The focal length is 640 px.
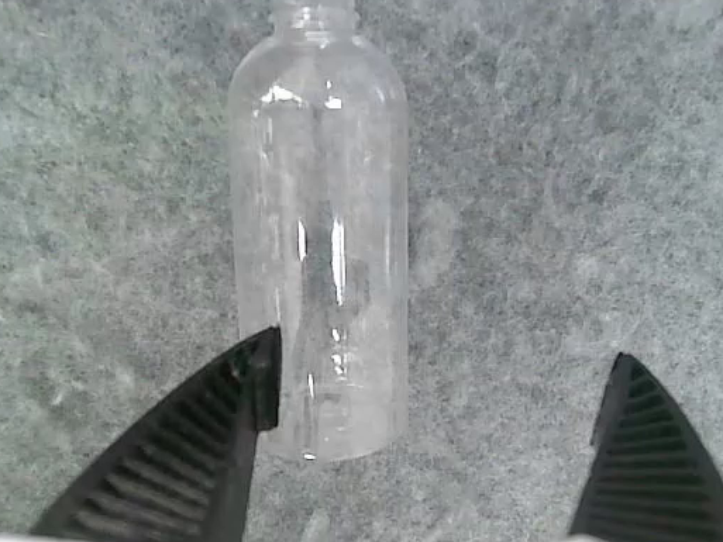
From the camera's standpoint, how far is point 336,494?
0.20 metres

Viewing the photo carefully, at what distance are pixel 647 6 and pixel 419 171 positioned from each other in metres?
0.08

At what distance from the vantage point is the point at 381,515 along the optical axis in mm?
204

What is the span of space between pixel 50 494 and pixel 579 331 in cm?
16.3

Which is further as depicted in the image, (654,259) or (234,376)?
(654,259)

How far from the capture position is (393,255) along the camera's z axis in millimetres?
178

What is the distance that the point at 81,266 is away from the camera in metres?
0.17

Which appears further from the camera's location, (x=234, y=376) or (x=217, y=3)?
(x=217, y=3)

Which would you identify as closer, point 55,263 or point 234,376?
point 234,376

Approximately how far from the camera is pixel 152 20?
0.15 metres

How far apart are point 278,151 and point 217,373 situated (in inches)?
2.71

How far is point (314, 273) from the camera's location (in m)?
0.17

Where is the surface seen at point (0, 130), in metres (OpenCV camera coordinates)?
(-0.089, -0.035, 0.155)

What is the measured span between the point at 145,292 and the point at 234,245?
1.06 inches

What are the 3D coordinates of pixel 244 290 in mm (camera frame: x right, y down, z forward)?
(-32, 5, 174)

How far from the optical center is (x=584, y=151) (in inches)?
7.33

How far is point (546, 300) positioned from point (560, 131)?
0.05 m

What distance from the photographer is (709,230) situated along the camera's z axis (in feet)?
0.66

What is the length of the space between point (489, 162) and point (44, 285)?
0.12 metres

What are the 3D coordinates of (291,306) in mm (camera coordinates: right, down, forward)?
(-19, 9, 170)

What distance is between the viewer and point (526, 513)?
0.702ft
